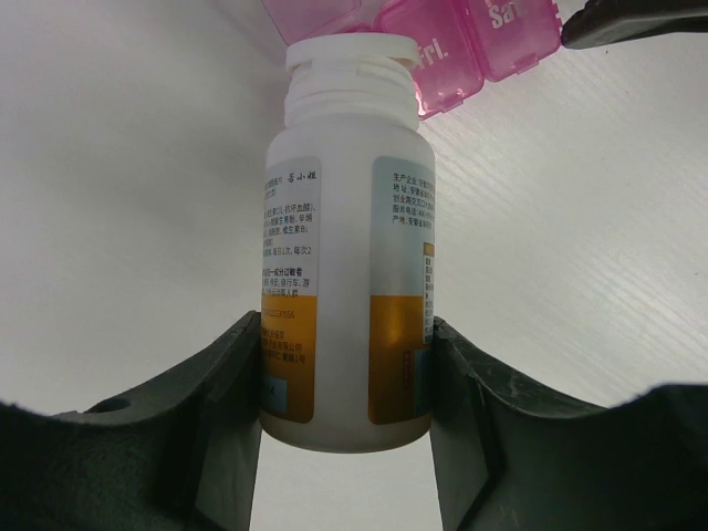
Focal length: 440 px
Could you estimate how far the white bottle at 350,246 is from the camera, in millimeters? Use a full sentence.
In camera coordinates, the white bottle at 350,246 has a depth of 106 millimeters.

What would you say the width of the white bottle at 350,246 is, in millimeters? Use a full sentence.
The white bottle at 350,246 has a width of 45 millimeters.

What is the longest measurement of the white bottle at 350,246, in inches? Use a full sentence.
At full length, the white bottle at 350,246 measures close to 4.1 inches.

